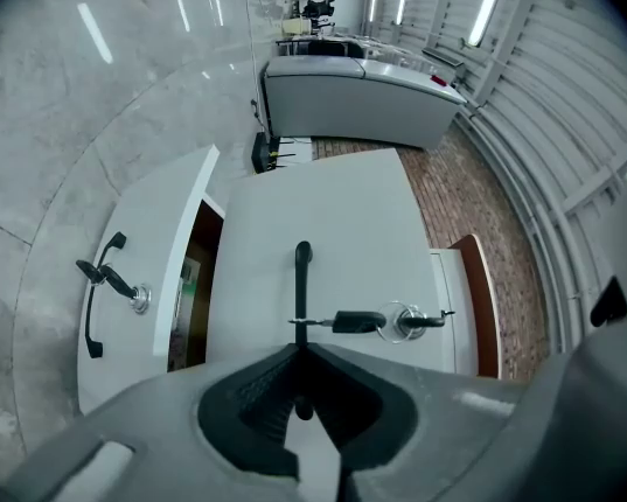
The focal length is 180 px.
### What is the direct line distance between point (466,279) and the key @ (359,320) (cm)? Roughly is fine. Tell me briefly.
Measured in 3D, the distance from point (466,279) to the key @ (359,320) is 47 cm.

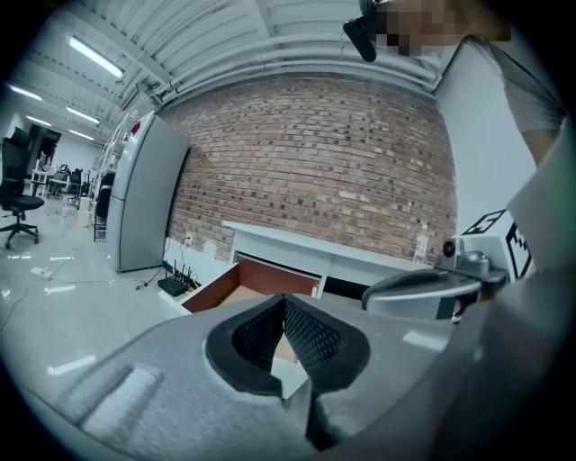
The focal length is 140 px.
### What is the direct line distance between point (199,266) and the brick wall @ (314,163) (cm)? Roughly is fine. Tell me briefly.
Measured in 3D, the distance from point (199,266) to the brick wall @ (314,163) is 134 cm.

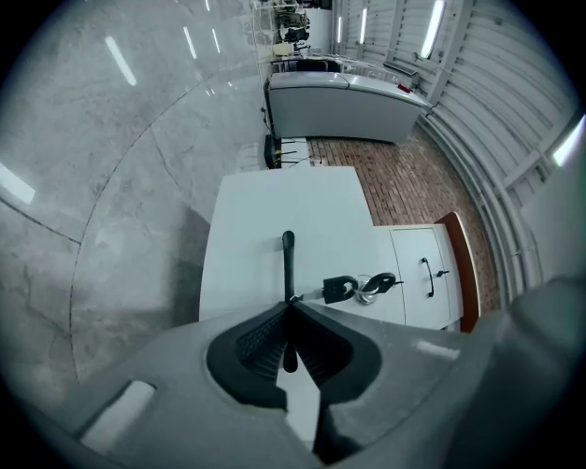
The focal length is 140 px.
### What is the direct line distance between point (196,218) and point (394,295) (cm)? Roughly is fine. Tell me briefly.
Measured in 3D, the distance from point (196,218) to point (394,295) is 49 cm.

